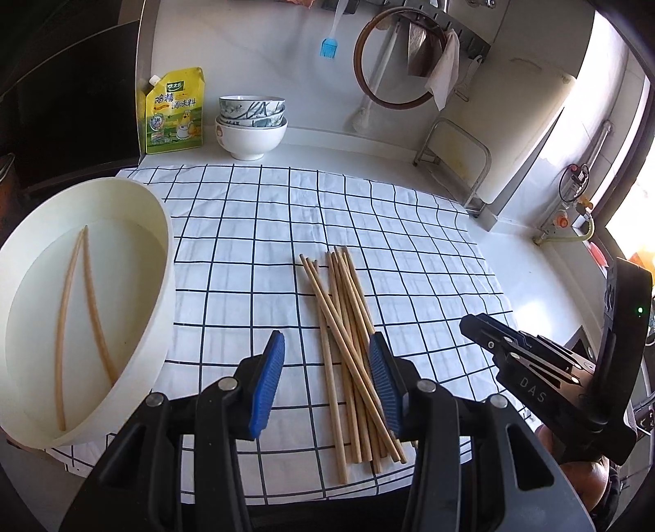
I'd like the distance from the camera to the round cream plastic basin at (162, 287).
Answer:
14.0 cm
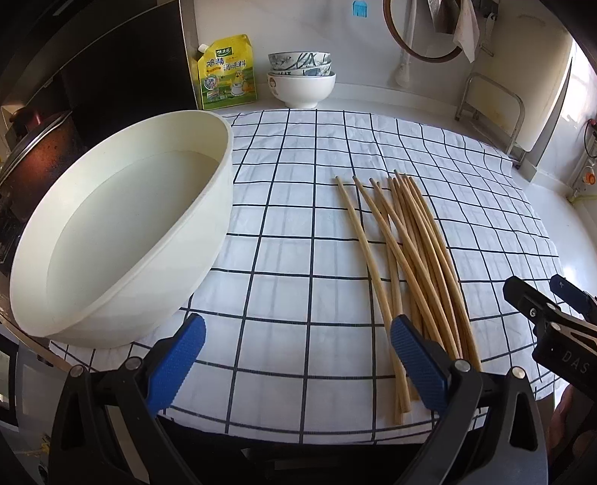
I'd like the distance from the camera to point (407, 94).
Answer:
44.3 cm
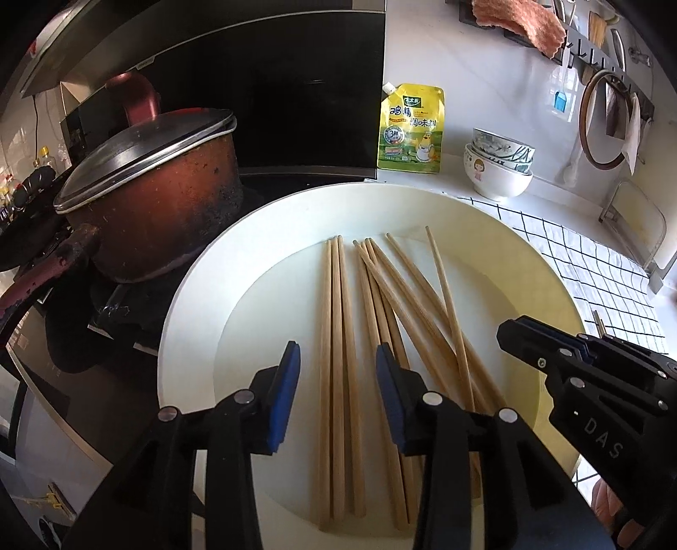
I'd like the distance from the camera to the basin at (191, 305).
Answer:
14.9 cm
